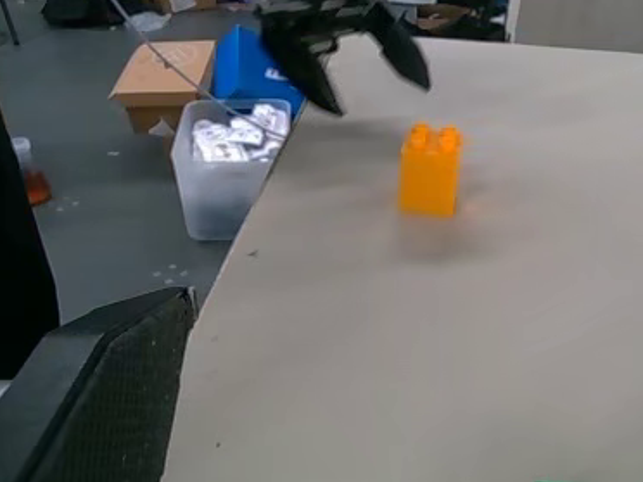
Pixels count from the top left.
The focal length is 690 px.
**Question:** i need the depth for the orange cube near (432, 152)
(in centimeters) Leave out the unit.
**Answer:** 35.2

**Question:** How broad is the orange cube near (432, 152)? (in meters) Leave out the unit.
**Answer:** 0.030

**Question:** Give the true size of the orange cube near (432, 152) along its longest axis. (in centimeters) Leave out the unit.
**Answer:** 4.4

